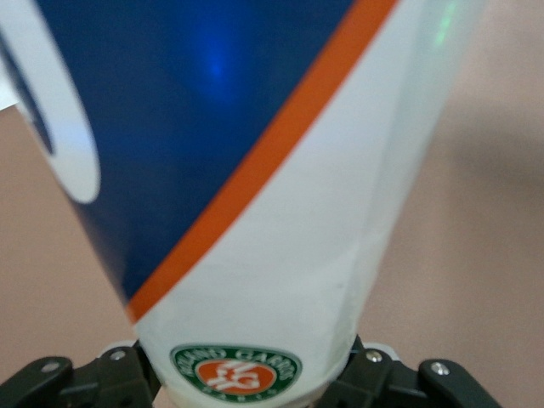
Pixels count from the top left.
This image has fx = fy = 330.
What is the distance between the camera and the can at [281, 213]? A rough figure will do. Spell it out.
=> sixty millimetres
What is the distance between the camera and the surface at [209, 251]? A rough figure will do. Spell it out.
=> sixty-four millimetres
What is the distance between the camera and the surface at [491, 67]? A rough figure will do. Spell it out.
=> four hundred eighty-five millimetres
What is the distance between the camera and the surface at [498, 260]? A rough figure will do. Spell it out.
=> two hundred thirty-seven millimetres
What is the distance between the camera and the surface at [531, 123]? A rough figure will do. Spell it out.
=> three hundred seventy-three millimetres
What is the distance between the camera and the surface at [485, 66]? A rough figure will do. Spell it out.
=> four hundred eighty-seven millimetres
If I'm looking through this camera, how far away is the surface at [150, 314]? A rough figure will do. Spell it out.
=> eighty millimetres
